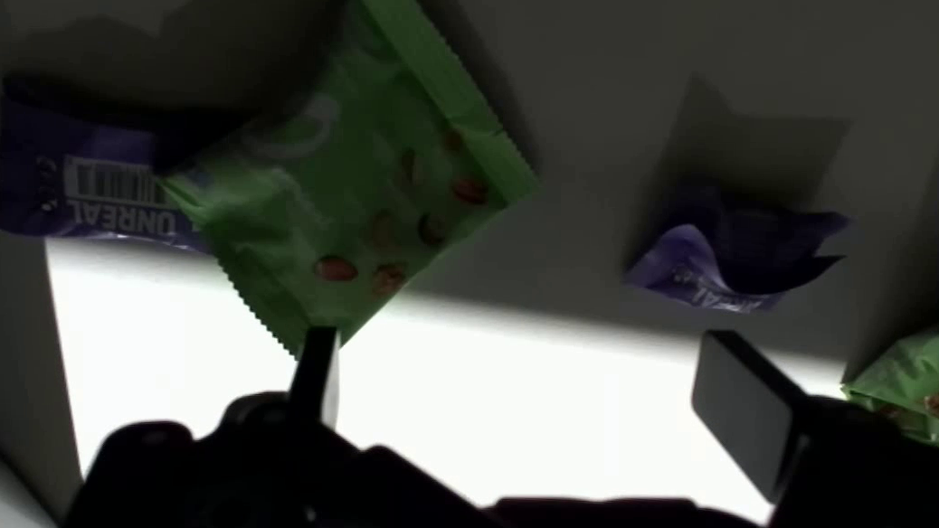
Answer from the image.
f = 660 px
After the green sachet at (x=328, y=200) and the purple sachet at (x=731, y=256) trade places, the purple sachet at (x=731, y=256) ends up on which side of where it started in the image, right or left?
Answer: left
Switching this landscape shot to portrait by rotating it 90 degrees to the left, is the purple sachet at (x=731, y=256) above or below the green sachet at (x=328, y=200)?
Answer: above
